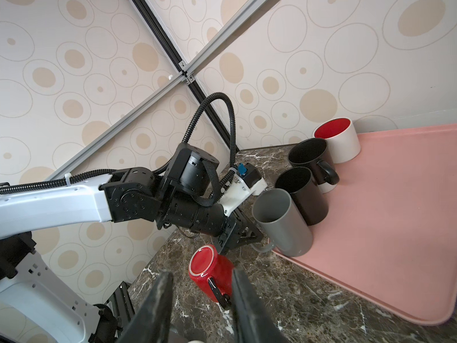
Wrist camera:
**Shifting the handle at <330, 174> which way, right or left in the camera view, would widen the horizontal gap between it and the red mug at <210, 267>?**
right

**Which of the red mug at <210, 267> or the handle would a right-to-left scan of the image pass over first?**
the handle

